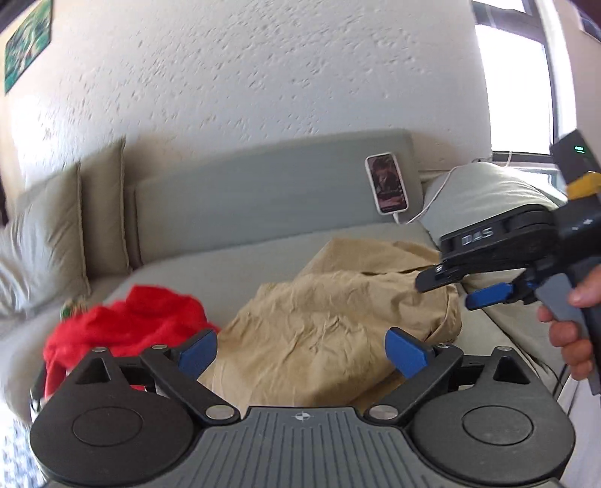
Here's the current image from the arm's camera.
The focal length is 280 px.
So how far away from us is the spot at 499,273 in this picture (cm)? 37.6 centimeters
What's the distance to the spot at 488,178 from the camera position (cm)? 58.9 centimeters
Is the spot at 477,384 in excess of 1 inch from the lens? Yes
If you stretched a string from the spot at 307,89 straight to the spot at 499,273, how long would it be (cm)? 73.6 centimeters
